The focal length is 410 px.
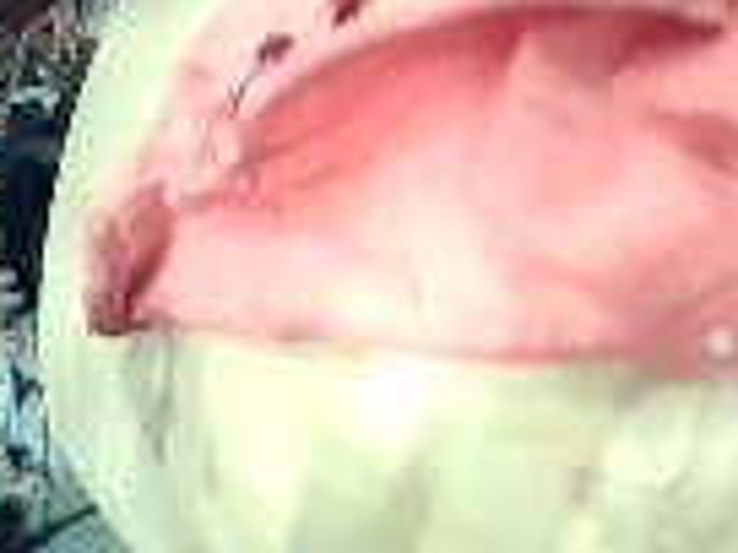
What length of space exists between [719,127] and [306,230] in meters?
0.225

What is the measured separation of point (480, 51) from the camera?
16.6cm

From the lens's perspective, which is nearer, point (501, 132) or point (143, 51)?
point (501, 132)

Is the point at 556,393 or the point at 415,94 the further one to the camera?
the point at 415,94

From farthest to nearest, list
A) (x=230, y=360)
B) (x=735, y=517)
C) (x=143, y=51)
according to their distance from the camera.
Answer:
1. (x=143, y=51)
2. (x=230, y=360)
3. (x=735, y=517)

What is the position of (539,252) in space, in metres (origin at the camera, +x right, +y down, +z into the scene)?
(0.066, -0.011, 0.151)

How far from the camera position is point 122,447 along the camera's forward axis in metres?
0.443

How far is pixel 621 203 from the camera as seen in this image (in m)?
0.148

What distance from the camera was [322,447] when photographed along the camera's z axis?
263 mm

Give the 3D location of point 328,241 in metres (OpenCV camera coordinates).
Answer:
(-0.024, -0.021, 0.242)

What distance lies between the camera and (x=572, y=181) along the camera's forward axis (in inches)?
6.03

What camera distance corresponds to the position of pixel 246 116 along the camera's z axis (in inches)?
7.62

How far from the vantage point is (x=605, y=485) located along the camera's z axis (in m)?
0.162

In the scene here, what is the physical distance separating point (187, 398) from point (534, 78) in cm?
36.1

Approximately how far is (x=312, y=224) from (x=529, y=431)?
0.568 ft

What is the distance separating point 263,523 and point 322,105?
30.3cm

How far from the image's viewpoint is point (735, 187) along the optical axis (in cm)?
13.5

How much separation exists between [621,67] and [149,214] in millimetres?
335

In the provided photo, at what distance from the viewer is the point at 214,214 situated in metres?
0.309

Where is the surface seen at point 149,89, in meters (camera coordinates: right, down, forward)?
(-0.259, -0.214, 0.438)

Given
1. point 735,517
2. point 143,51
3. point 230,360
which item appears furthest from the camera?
point 143,51

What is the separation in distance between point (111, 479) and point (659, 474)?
61.1 cm

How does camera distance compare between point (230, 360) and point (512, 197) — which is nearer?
point (512, 197)
